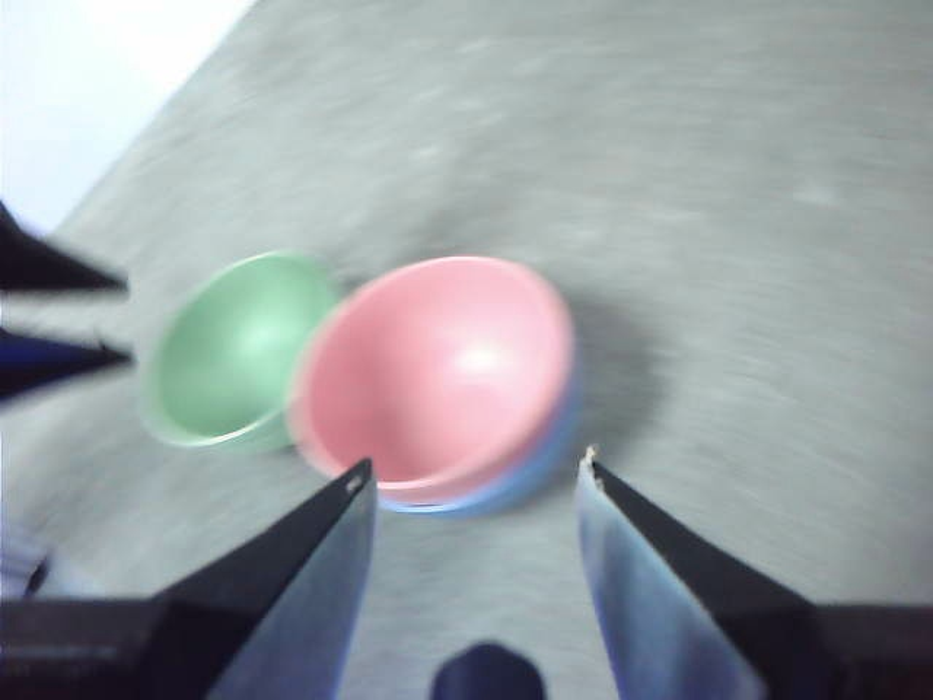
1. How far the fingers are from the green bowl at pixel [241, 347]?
41.0 cm.
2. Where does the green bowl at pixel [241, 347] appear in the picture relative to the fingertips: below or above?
Above.
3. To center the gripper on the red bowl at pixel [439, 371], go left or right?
Left.
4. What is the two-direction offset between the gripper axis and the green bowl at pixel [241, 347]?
Left 17.9 cm / down 10.9 cm.
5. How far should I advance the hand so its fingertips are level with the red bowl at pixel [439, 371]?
26.5 cm.
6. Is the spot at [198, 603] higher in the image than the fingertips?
No.
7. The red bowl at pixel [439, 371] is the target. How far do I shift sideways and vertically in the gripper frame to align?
Left 2.4 cm / down 9.1 cm.
